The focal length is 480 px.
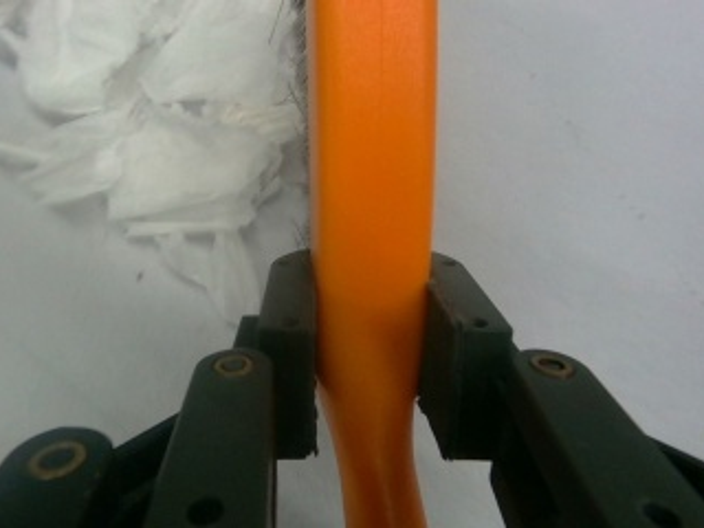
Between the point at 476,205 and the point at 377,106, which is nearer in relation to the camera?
the point at 377,106

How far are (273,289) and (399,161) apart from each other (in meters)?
0.033

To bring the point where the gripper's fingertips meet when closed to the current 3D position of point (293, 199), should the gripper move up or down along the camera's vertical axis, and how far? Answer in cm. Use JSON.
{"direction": "up", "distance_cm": 2.9}

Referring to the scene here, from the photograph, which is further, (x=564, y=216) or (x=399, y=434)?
(x=564, y=216)

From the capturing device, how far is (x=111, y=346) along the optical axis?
15.8cm

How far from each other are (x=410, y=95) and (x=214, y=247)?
10.4cm

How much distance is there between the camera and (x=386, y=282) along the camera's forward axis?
8.9 centimetres

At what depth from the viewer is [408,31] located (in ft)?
0.269

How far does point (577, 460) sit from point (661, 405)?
130 millimetres

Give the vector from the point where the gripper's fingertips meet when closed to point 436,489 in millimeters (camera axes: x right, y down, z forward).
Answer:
(25, 64, 39)

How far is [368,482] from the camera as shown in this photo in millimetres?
96

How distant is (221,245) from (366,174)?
9.5 centimetres

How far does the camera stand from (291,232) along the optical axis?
0.168m

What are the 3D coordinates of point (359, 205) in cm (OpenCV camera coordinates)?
(0.1, -1.1, 8.7)

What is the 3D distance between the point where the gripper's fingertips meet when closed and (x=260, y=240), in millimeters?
66

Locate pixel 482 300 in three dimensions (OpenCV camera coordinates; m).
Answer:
(0.023, 0.006, 0.086)

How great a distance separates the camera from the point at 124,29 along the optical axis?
0.179 metres

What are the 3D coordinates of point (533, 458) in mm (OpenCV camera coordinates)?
(23, 25, 62)

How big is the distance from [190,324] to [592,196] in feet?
0.481

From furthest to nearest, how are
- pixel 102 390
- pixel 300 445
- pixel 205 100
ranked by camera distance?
1. pixel 205 100
2. pixel 102 390
3. pixel 300 445

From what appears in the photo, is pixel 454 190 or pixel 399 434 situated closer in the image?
pixel 399 434

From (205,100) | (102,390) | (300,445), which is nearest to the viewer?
(300,445)

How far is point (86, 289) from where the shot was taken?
0.535 ft

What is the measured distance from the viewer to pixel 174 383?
0.157 meters

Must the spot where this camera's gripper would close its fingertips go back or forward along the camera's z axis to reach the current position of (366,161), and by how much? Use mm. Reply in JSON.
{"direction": "back", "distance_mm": 27}

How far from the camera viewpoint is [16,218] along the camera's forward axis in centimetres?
16.7

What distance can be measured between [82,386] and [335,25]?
142mm
